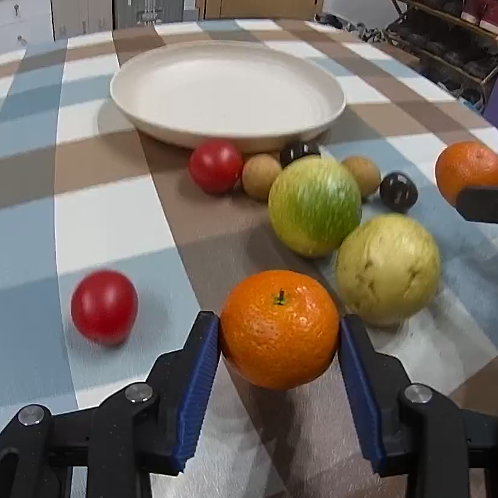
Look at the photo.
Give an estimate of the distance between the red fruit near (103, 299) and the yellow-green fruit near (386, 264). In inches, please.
5.5

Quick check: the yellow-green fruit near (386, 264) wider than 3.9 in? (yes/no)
no

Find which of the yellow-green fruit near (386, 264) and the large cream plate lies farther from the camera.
large cream plate

